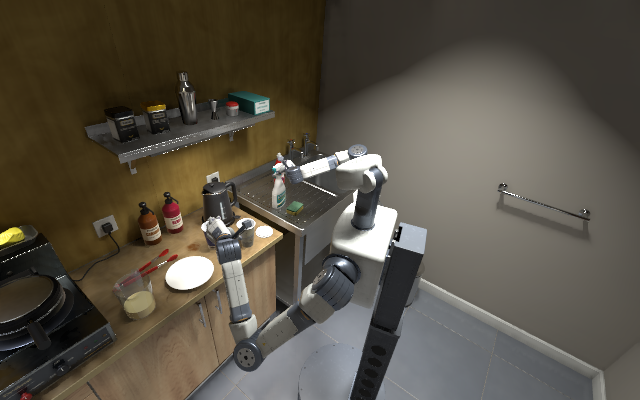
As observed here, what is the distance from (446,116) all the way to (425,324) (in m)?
1.478

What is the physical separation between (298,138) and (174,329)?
4.957 ft

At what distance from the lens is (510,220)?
72.07 inches

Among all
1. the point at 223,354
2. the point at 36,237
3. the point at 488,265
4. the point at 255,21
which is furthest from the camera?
the point at 488,265

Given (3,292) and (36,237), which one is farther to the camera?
(36,237)

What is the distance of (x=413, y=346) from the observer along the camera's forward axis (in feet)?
6.649

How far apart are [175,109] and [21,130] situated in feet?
1.805

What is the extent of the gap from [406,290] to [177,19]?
142.6 cm

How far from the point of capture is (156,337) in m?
1.212

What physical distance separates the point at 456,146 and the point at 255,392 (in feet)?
6.259

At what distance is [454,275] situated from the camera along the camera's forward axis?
2229mm

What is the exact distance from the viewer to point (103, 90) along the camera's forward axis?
1144 mm

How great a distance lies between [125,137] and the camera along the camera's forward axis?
1124mm

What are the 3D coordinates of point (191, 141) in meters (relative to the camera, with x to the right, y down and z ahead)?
(-0.551, -0.251, 1.264)

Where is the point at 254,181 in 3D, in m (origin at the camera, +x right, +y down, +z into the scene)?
(-0.437, -0.124, 1.969)

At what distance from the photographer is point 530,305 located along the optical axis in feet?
6.483

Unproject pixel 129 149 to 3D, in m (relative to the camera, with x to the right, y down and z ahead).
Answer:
(-0.705, -0.187, 1.092)

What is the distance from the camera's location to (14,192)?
1044 millimetres

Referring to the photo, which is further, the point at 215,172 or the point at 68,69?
the point at 215,172

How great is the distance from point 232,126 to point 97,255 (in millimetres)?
863

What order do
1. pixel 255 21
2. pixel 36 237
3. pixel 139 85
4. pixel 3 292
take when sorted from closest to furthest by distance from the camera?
pixel 3 292 → pixel 36 237 → pixel 139 85 → pixel 255 21

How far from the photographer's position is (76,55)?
1.041 metres
